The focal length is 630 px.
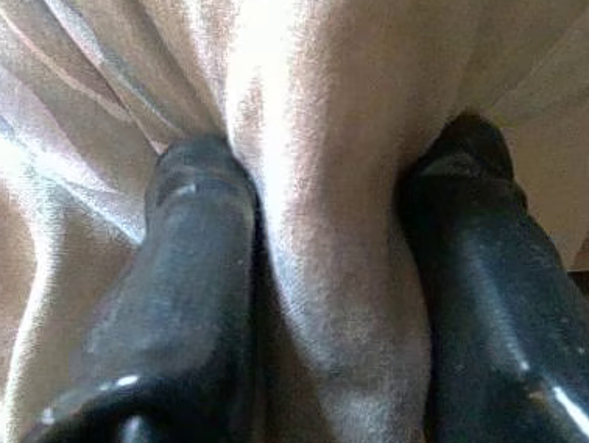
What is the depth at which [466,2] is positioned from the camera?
63 millimetres

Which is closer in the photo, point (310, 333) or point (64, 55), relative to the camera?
point (310, 333)

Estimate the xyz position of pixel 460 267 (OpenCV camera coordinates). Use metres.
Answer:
(0.016, 0.005, 0.061)

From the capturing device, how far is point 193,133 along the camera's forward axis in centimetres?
8.6

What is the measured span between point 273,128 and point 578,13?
4.9 centimetres

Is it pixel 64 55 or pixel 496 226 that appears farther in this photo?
pixel 64 55

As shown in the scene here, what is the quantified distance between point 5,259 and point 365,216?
63 mm

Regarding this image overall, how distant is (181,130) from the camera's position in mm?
87

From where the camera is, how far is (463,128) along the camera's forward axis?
0.251ft

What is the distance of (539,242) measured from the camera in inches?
2.48

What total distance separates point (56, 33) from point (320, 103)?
0.159 ft

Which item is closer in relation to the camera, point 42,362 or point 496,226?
point 496,226

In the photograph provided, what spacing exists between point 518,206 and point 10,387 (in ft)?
0.238

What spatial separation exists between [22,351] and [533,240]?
70 millimetres

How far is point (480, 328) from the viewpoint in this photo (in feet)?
0.187

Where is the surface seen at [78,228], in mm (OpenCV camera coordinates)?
(-32, 1, 93)

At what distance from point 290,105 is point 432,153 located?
0.021 metres

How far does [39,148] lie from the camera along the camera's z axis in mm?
93

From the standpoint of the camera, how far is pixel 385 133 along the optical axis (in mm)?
63

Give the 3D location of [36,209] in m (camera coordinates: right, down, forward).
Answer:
(-0.038, -0.002, 0.092)

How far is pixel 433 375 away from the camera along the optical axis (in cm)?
6.4
